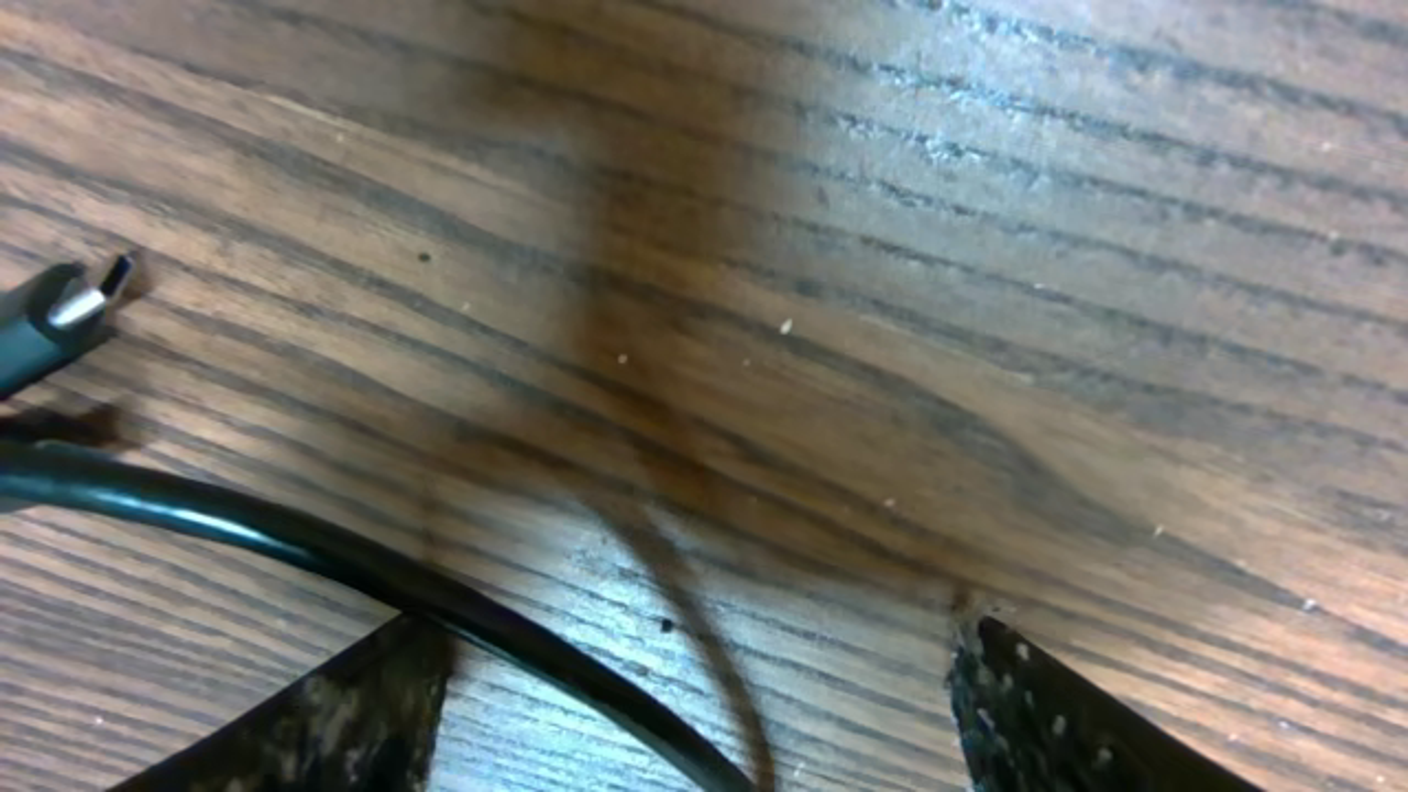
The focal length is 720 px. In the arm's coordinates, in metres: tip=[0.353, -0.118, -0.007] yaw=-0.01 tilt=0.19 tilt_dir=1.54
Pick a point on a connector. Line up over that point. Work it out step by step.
Connector: at (56, 306)
Where the gripper would land: (699, 646)
Gap right in the picture ≈ -0.069 m
Gap up in the picture ≈ 0.045 m
Picture right, in the arm's axes = (cos(yaw), sin(yaw)) = (cos(-0.01), sin(-0.01)) = (1.000, -0.010)
Picture up, in the arm's axes = (-sin(yaw), cos(yaw)) = (0.010, 1.000)
Move = gap right × picture right + gap up × picture up = -0.069 × (1.000, -0.010) + 0.045 × (0.010, 1.000) = (-0.069, 0.046) m
Target = tip + move = (0.353, -0.118) + (-0.069, 0.046) = (0.284, -0.072) m
Length of the move = √((-0.069)² + 0.046²) = 0.083 m
Lined up before the move (within 0.02 m)? 0.083 ≥ 0.02, so no
